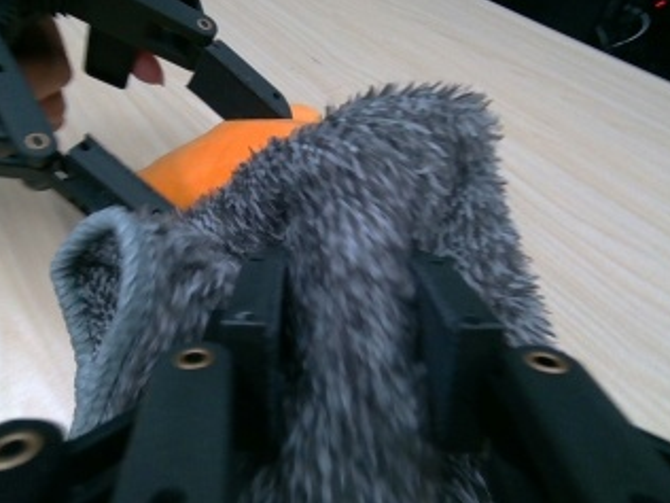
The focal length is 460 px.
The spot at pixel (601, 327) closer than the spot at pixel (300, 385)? no
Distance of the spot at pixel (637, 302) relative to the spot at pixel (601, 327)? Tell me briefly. Roughly 31 millimetres.
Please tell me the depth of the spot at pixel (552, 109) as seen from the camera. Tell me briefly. Somewhere near 375 millimetres.
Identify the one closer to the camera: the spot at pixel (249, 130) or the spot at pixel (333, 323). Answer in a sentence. The nearer one is the spot at pixel (333, 323).
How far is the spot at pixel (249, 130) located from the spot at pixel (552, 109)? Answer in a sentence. I'd say 302 millimetres.
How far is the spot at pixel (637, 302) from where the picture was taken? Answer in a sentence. That's 251 millimetres.
